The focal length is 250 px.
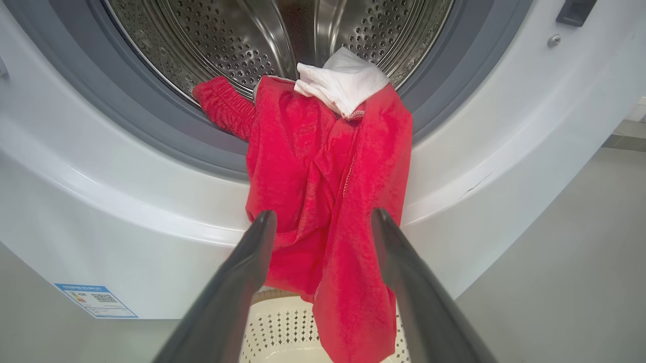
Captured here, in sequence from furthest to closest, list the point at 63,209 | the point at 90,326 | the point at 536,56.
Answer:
the point at 90,326, the point at 63,209, the point at 536,56

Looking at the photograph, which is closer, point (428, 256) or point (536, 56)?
point (536, 56)

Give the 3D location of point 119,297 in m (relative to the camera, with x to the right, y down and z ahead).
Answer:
(-0.295, 0.151, 0.342)

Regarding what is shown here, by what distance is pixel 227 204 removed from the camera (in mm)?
275

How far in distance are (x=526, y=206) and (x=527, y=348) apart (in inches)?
14.54

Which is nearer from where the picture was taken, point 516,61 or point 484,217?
point 516,61

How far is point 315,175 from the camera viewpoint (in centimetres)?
22.4

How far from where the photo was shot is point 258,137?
0.234m

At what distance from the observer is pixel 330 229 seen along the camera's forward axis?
8.59 inches

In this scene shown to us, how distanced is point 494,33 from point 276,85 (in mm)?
188

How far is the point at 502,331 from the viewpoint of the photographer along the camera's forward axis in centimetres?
44.1

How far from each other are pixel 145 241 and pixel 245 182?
0.130 m

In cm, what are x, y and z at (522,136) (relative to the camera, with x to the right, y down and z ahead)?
(16.9, -4.8, 20.4)

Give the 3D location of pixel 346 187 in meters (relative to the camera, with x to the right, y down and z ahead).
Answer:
(0.019, -0.004, 0.196)

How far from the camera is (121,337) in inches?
14.39

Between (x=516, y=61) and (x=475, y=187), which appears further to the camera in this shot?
(x=475, y=187)

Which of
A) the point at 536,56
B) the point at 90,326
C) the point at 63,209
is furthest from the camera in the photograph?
the point at 90,326

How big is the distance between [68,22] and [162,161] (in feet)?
0.414

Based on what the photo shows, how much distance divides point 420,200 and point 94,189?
33.5 cm

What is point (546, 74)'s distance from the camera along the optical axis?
17.2 centimetres

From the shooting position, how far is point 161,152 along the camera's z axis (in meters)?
0.239

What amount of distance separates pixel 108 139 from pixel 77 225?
4.21 inches

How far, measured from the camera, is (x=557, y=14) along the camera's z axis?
0.150 m
